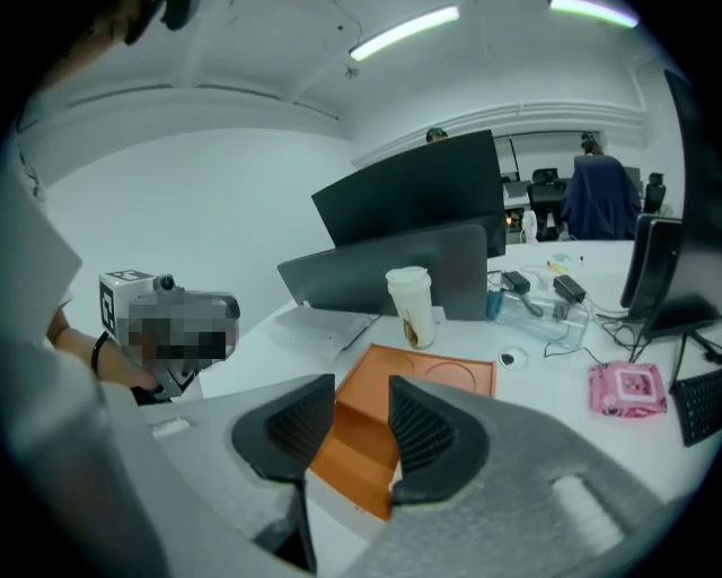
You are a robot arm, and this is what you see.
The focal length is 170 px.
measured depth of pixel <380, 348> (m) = 0.351
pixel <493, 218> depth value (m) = 0.399
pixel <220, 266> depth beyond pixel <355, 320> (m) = 0.652
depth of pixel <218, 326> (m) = 0.128
